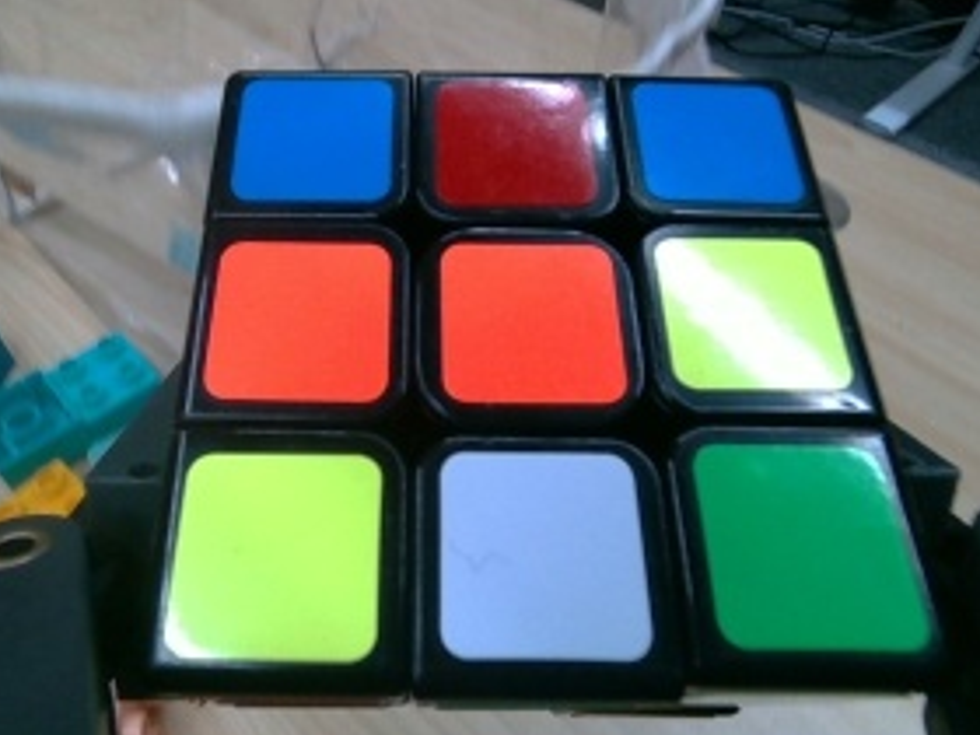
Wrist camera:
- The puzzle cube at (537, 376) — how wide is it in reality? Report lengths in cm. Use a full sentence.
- In reality, the puzzle cube at (537, 376) is 6.3cm wide.
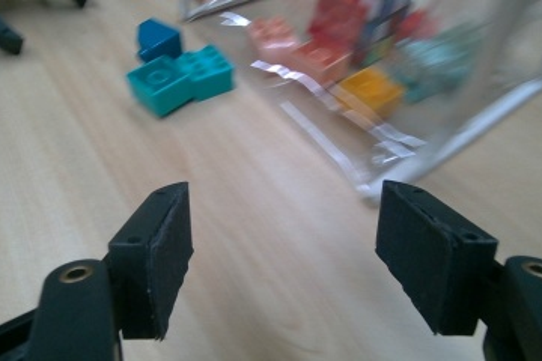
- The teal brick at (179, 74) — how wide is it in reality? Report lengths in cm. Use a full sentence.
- In reality, the teal brick at (179, 74) is 3.7cm wide.
